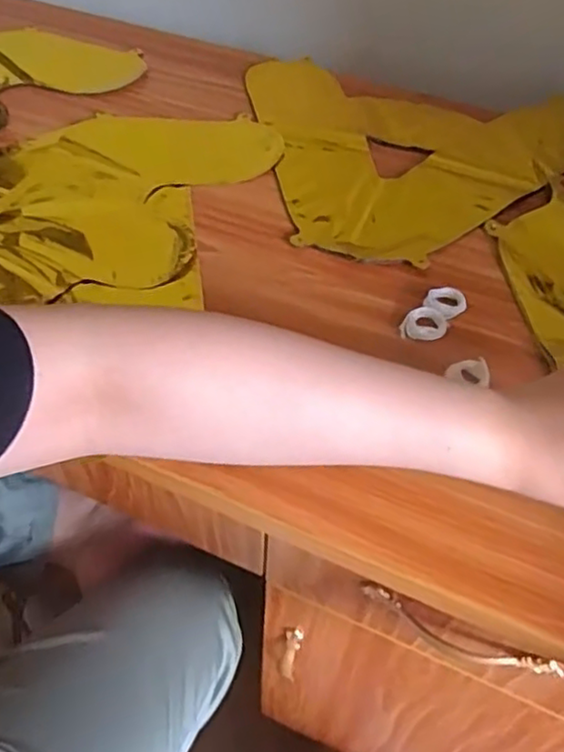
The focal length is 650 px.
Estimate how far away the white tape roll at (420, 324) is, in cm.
51.3
